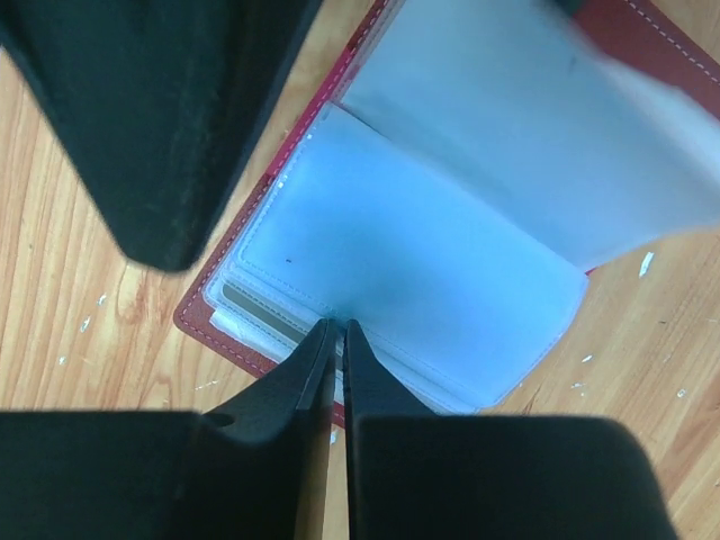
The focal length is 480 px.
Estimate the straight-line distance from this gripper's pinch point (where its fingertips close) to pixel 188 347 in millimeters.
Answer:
54

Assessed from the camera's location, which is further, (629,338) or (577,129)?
(629,338)

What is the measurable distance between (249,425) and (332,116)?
0.289 feet

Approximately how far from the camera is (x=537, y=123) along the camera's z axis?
13.4 cm

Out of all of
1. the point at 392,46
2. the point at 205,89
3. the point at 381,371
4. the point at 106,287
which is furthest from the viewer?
the point at 106,287

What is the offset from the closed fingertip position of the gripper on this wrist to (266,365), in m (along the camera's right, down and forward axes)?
(-0.025, 0.014, 0.015)

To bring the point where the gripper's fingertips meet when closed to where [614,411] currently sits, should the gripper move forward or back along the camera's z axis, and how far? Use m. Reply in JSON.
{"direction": "forward", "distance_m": 0.029}

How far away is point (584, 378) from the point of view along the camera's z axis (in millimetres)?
174

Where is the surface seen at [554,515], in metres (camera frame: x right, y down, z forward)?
(0.012, 0.015, 0.029)

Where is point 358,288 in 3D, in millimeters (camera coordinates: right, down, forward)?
(-1, 5, 143)

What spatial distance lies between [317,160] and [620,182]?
8.9 centimetres

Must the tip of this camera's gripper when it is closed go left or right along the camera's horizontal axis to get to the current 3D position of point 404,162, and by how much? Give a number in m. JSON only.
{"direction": "right", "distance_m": 0.019}

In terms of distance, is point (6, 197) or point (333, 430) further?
point (333, 430)

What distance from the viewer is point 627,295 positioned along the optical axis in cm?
16.6

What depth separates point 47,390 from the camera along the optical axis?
0.167 meters

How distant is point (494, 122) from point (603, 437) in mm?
116

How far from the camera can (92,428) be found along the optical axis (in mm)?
33

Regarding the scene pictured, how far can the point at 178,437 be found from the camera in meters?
0.037

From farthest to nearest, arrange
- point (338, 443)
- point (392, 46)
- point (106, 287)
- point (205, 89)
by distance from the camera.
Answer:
1. point (338, 443)
2. point (106, 287)
3. point (392, 46)
4. point (205, 89)

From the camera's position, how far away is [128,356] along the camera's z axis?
0.164 m

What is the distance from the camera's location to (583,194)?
5.53 inches

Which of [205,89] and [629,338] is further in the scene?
[629,338]

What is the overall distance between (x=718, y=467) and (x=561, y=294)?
4.45 inches

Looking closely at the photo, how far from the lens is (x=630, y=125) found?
0.142 metres

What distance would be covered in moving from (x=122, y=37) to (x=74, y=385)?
0.159m

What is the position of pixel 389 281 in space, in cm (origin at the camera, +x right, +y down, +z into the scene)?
(0.9, 0.3, 14.2)

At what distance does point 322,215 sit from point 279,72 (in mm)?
91
